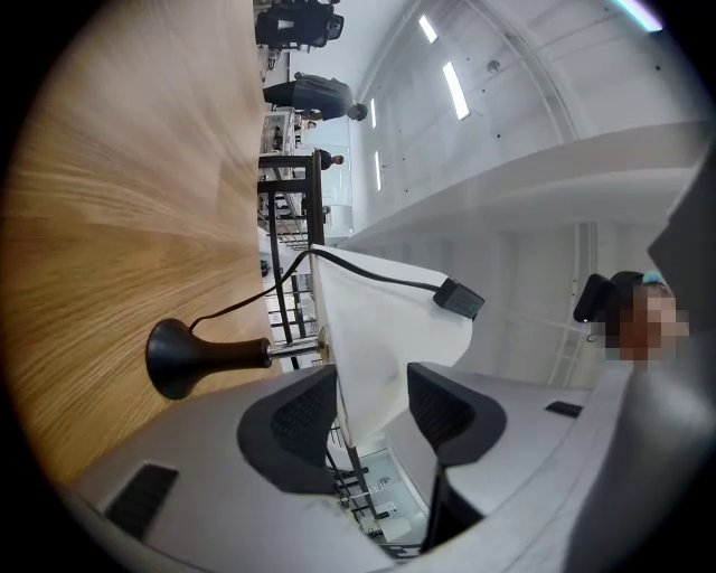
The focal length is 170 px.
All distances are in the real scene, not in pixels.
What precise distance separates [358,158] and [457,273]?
17.477 feet

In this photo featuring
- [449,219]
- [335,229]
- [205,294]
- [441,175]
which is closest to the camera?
[205,294]

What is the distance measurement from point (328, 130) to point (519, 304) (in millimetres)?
7639

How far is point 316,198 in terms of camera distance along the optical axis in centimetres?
85.2

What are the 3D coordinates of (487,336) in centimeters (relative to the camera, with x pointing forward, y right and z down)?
(261.3, 229.0, 93.4)

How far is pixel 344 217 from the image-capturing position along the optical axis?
19.511 feet

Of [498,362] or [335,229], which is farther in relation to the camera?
[335,229]

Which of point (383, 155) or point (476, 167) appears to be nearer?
point (476, 167)

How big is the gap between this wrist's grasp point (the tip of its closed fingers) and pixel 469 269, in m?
3.454

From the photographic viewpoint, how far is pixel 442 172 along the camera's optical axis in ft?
10.198

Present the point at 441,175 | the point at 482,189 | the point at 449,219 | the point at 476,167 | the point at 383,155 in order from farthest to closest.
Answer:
the point at 383,155
the point at 441,175
the point at 476,167
the point at 449,219
the point at 482,189

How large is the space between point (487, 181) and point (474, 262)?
2044 millimetres

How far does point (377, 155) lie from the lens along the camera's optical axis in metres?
4.685

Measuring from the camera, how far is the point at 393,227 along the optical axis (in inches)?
101.90

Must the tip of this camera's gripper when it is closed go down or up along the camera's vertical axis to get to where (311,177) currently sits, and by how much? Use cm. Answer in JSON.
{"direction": "up", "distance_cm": 64.8}

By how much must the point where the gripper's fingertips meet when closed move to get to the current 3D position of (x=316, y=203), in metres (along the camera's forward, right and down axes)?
(0.747, -0.260, -0.506)

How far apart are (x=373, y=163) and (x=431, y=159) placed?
92.55 inches

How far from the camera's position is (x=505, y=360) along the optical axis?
7.351ft

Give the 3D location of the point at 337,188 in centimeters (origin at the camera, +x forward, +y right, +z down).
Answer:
(560.5, -89.4, -351.8)

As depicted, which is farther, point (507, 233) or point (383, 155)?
point (383, 155)

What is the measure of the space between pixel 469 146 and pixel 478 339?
3719mm

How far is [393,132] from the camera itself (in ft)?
13.948

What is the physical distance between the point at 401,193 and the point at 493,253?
129.20 inches

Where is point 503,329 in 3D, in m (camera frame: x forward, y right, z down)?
(2.282, 2.363, 0.738)

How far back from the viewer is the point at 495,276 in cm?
238.6

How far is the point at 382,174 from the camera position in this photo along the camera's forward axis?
4.723 meters

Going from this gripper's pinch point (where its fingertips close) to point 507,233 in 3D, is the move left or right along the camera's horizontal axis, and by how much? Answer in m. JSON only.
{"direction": "right", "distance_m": 2.177}
